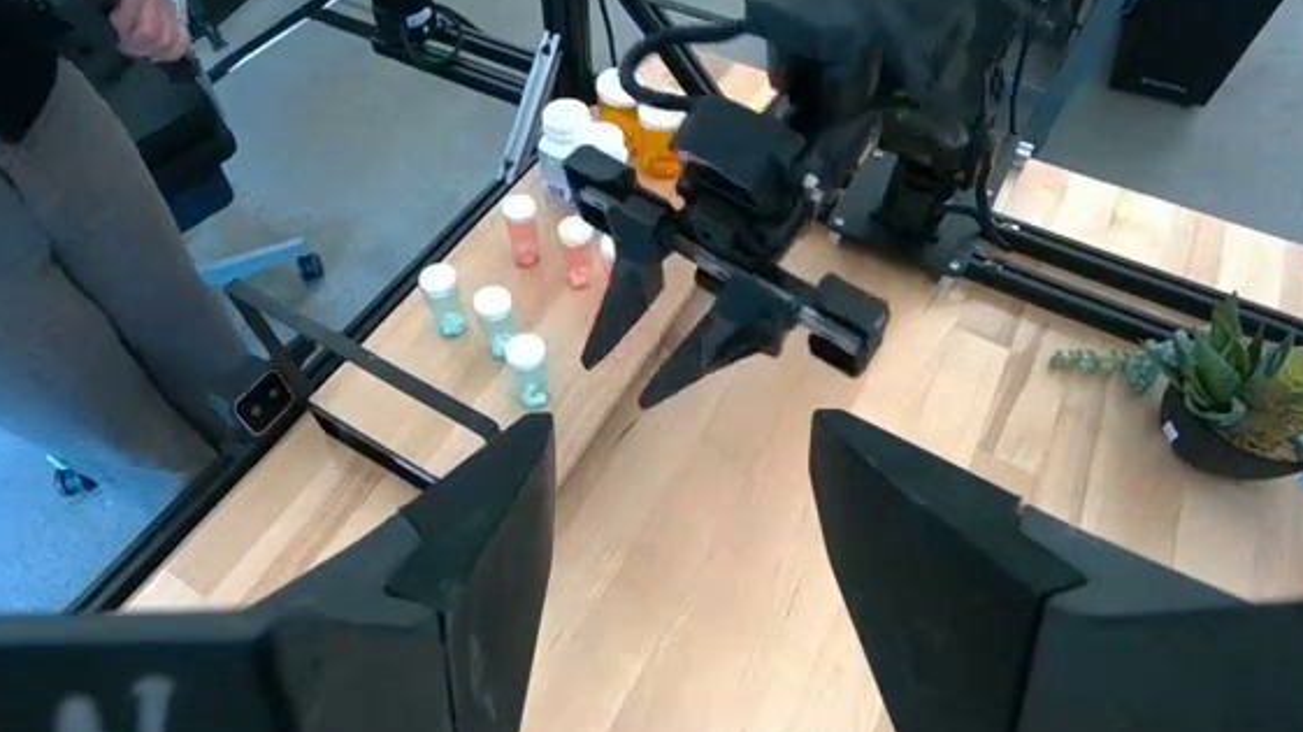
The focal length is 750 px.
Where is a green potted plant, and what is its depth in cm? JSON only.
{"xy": [1260, 417], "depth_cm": 48.5}
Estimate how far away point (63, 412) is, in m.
0.87
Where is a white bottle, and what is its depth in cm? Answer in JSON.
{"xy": [567, 115], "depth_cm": 62.7}
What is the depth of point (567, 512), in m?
0.55
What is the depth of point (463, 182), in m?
2.00
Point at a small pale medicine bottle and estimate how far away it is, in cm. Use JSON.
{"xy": [491, 300], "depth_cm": 53.3}
